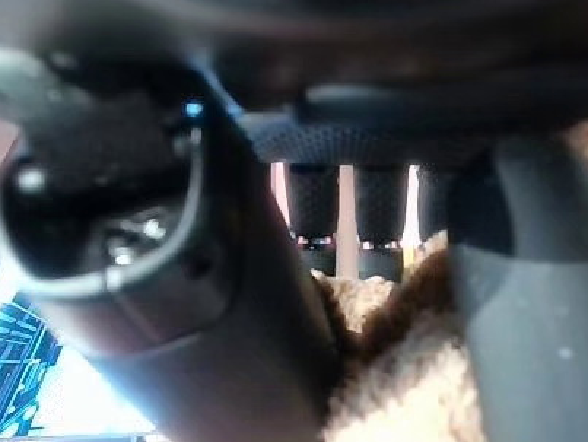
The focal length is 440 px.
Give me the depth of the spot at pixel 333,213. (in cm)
It's roughly 14 cm from the lens.
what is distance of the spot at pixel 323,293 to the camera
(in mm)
Looks like 83 mm.
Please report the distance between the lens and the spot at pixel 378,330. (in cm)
Estimated at 7 cm.
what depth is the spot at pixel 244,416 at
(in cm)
Close to 7 cm.
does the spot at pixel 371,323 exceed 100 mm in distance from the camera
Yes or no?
no
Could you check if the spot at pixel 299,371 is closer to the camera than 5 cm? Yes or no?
no
